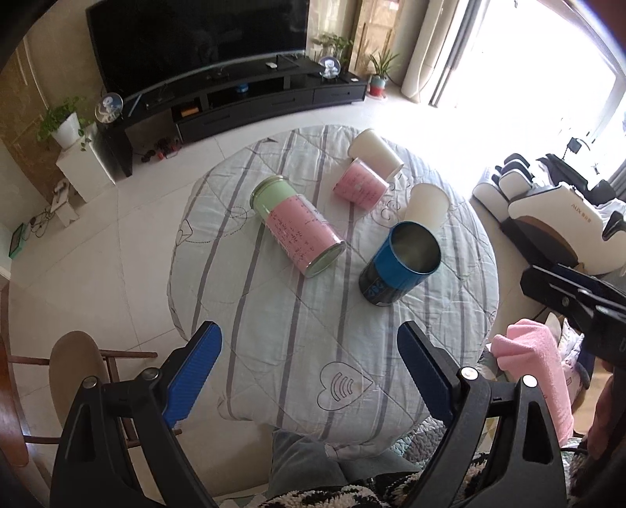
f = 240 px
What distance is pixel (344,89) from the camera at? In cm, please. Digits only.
164.3

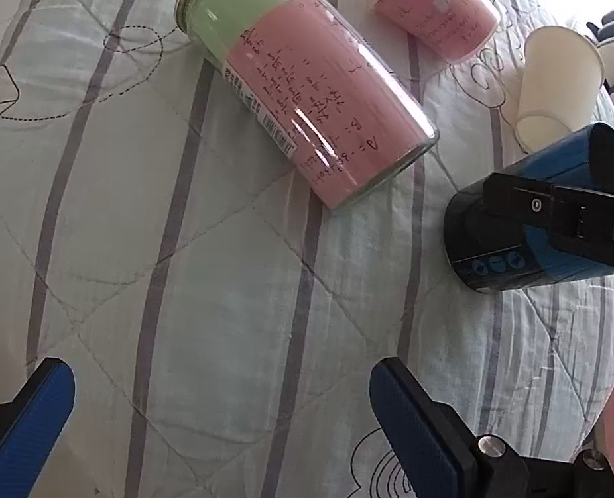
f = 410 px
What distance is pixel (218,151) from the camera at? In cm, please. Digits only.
20.4

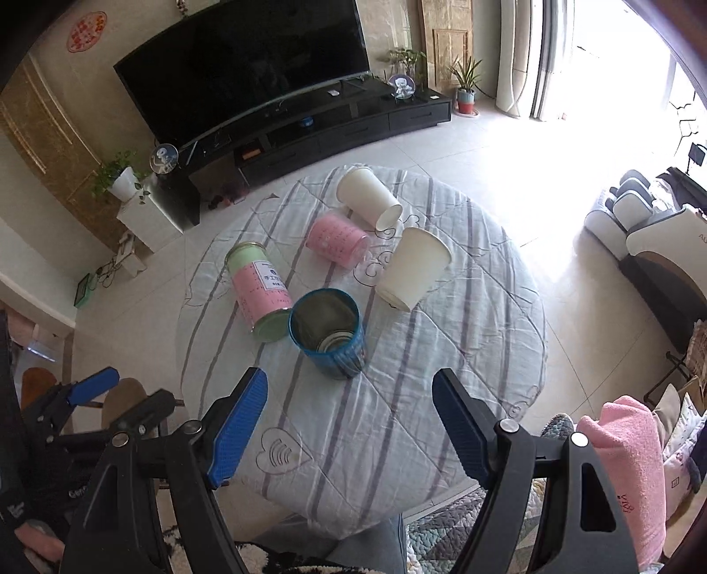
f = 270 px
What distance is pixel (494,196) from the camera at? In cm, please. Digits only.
132.4

